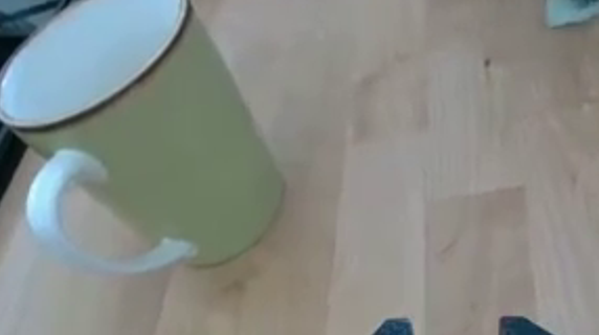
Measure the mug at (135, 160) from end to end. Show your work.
True span ~ 12.7 cm
Edges: (63, 12), (184, 261)
Apparent span = sqrt((184 - 63)**2 + (261 - 12)**2) = 277 px
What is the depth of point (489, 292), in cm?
29.0
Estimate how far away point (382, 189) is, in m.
0.346
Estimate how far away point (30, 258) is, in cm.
40.7
